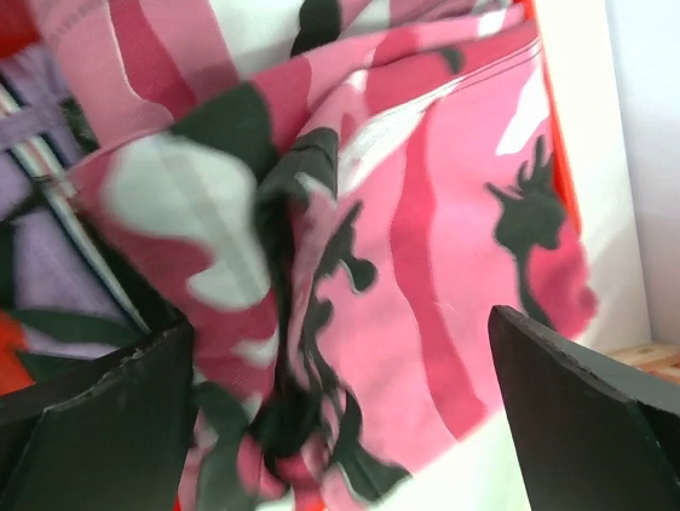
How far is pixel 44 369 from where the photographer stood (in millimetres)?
217

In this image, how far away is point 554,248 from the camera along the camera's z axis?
28.0 centimetres

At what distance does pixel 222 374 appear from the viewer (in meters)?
0.146

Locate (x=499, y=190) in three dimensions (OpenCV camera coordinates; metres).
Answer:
(0.087, -0.036, 0.258)

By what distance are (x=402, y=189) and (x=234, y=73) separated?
89 mm

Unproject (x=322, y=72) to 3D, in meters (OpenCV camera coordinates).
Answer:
(-0.006, -0.064, 0.166)

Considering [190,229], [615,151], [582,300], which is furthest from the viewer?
[615,151]

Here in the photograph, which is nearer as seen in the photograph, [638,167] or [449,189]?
[449,189]

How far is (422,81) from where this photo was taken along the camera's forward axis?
0.199 meters

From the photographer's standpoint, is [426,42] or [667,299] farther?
[667,299]

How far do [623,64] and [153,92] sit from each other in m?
0.611

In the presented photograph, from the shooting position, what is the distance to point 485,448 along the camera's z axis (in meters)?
0.481

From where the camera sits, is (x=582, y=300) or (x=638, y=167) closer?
(x=582, y=300)

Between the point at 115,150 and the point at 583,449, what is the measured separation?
0.126m

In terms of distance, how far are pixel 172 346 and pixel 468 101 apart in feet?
0.572

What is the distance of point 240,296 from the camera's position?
140 millimetres

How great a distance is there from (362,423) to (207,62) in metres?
0.153

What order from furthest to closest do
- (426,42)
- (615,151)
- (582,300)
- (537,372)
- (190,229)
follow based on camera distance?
(615,151)
(582,300)
(426,42)
(190,229)
(537,372)

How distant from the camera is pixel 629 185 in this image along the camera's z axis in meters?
0.626

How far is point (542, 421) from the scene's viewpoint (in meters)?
0.107

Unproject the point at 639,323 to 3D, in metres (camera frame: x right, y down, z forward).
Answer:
(0.448, 0.102, 0.693)

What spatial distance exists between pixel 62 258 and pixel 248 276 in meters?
0.128

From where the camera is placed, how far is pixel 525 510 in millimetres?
541
